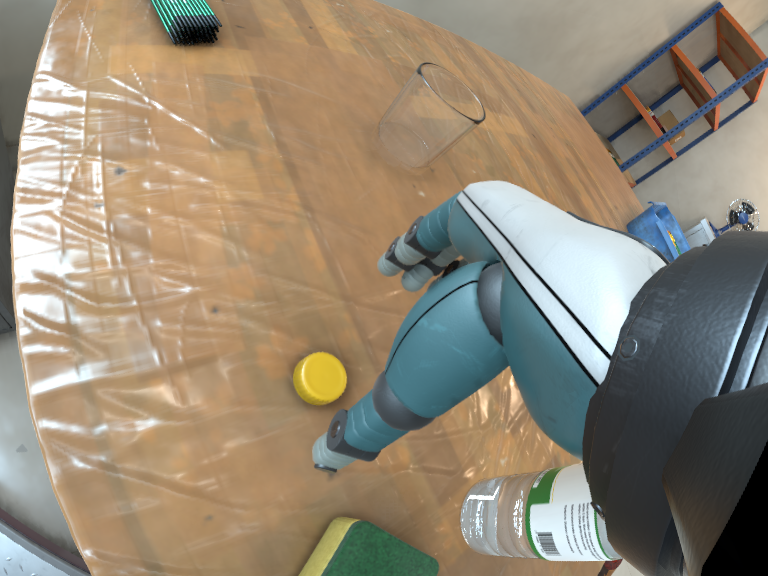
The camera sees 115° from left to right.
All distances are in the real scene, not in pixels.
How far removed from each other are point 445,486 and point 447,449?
0.028m

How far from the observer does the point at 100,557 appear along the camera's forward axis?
116 mm

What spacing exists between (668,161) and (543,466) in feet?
9.966

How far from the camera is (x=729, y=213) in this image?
2.018 metres

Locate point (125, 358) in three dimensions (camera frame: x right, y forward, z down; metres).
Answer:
(-0.139, 0.170, 0.038)

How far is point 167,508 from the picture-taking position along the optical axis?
149mm

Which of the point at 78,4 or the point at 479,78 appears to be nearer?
the point at 78,4

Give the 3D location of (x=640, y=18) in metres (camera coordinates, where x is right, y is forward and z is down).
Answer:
(1.211, 1.188, -1.272)

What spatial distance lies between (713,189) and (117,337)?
3.377 meters

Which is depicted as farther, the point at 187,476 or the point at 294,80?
the point at 294,80

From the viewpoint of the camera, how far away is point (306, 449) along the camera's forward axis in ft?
0.675

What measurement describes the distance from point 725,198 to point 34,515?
386.9 cm

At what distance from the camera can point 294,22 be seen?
1.323 ft

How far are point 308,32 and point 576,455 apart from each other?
518mm

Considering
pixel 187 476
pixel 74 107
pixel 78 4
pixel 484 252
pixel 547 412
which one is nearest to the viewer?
pixel 547 412

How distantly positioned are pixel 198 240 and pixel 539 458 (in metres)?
0.333

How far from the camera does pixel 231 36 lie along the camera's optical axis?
1.070ft

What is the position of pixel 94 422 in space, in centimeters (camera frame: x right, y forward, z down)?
(-14.7, 14.6, 6.8)

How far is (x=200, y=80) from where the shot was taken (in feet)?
0.912

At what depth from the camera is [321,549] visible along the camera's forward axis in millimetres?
173

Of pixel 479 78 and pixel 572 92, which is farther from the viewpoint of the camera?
pixel 572 92

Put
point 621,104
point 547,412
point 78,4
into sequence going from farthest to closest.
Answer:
point 621,104 > point 78,4 > point 547,412

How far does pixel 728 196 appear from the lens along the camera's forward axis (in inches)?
78.64
